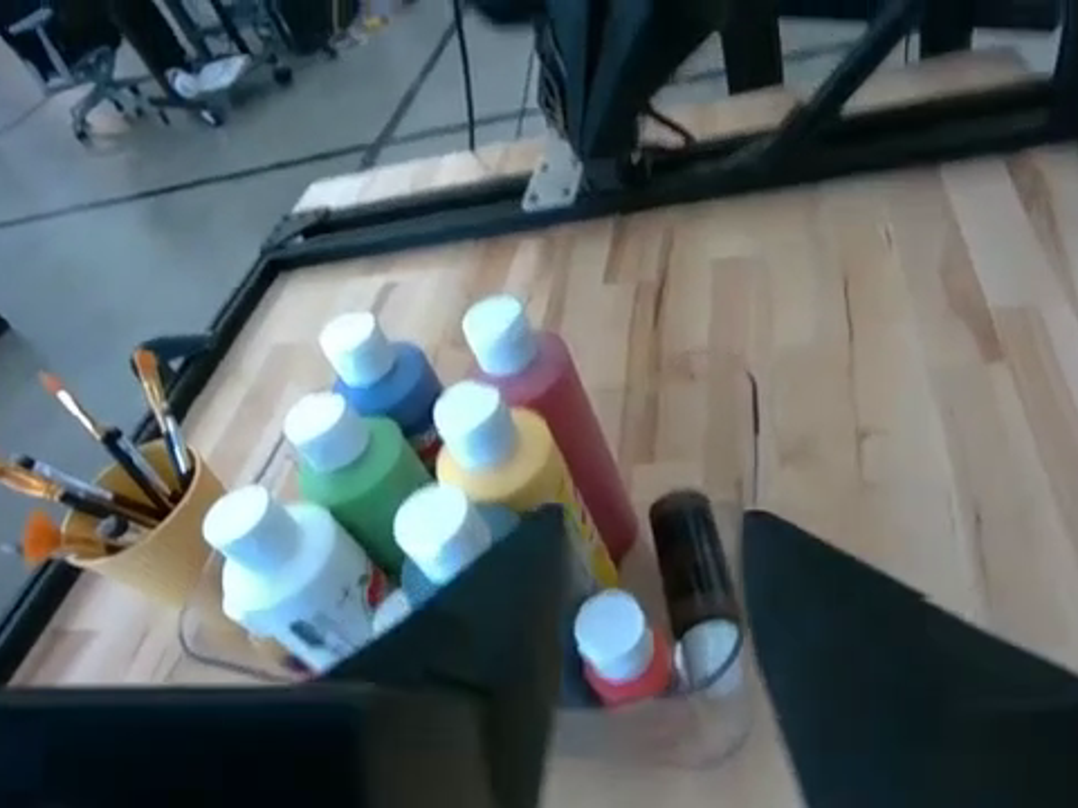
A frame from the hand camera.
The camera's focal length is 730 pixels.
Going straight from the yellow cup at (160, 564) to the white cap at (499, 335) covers 23.1 cm.
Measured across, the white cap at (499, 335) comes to 2.6 cm.
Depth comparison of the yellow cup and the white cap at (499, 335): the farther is the yellow cup.
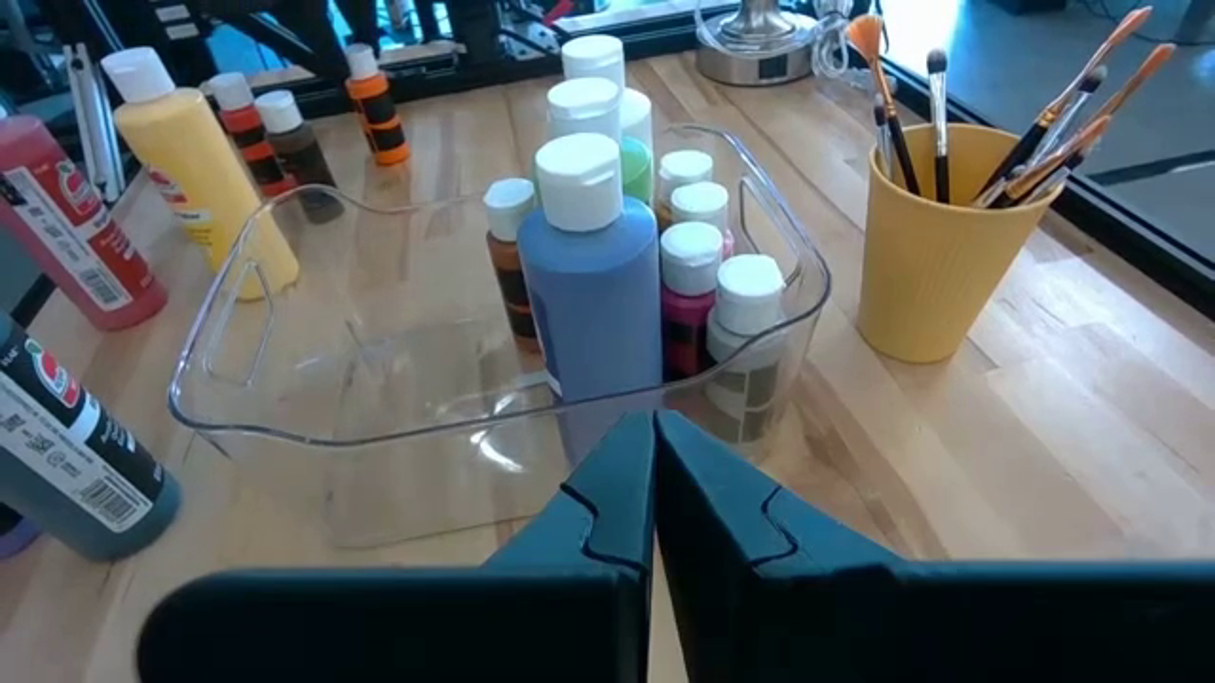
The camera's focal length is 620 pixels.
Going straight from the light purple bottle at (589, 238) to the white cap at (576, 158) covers 2.6 cm.
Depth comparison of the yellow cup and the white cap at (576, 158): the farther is the yellow cup.
